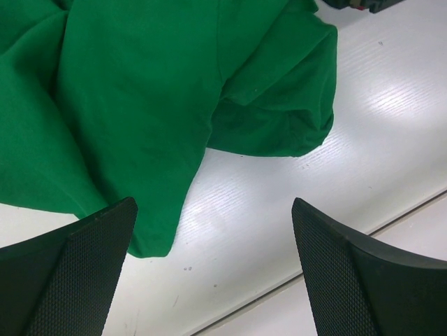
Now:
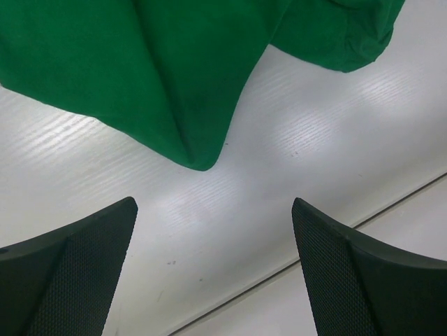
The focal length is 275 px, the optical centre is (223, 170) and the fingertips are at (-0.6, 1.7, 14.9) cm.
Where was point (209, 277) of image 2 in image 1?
[224, 283]
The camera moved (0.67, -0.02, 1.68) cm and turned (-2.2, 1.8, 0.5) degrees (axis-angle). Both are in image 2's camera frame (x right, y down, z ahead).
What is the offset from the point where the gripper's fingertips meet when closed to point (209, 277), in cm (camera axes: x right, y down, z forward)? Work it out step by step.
In image 1: (224, 283)
Lens distortion: small
With the camera's turn undone = (224, 283) rotated by (2.2, -1.8, -0.5) degrees = (216, 271)
Disparity in x = 216 − 209 = 7 px, too small to triangulate
Estimated depth ≈ 30.5 cm
Right of the camera = (x − centre x) × depth / focal length = (209 − 223) × 30.5 / 275 = -1.6 cm
Down from the camera = (y − centre y) × depth / focal length = (277 − 170) × 30.5 / 275 = 11.9 cm
From the fingertips = (right, down, depth) − fingertips = (-1.6, 11.9, 30.5) − (-0.6, 1.7, 14.9) = (-1.0, 10.2, 15.6) cm
Between the fingers? no
